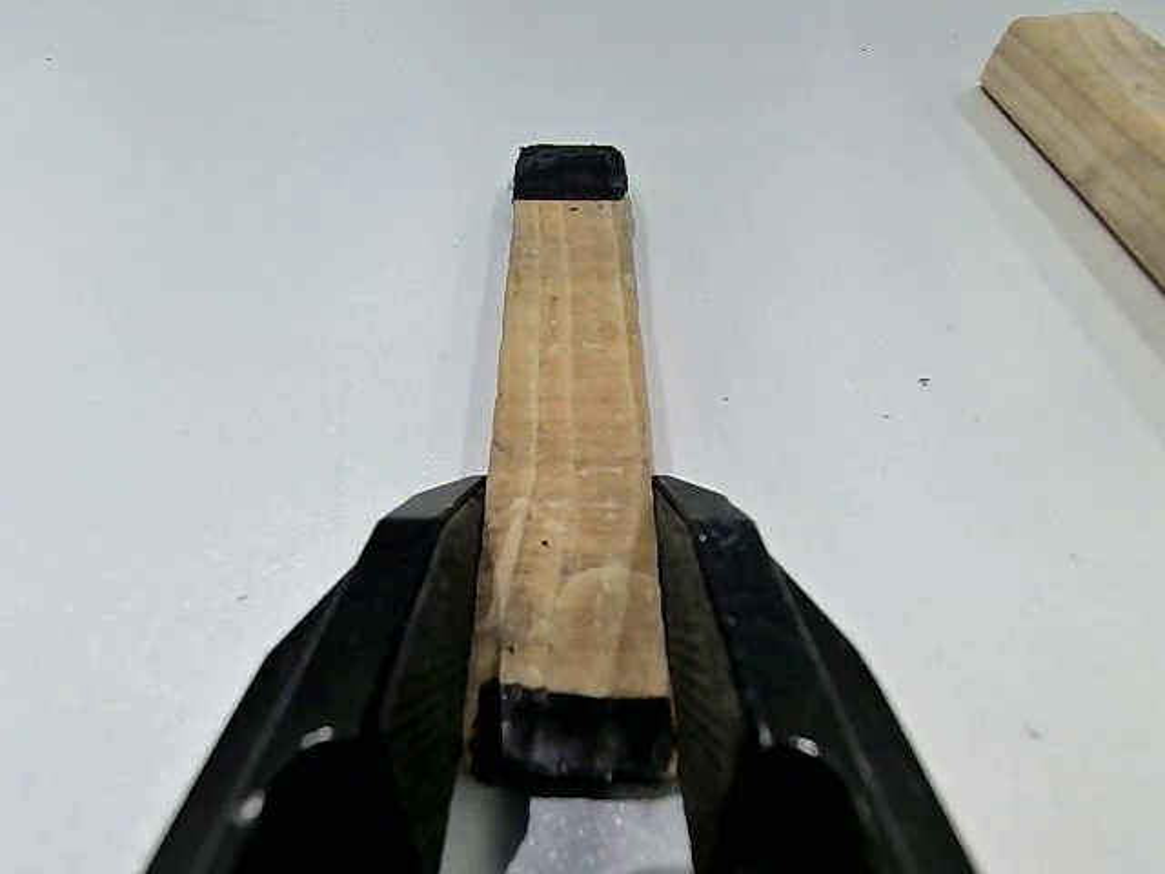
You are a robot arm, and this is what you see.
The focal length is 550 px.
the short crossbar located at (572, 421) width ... 3cm
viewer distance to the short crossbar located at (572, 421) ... 10cm
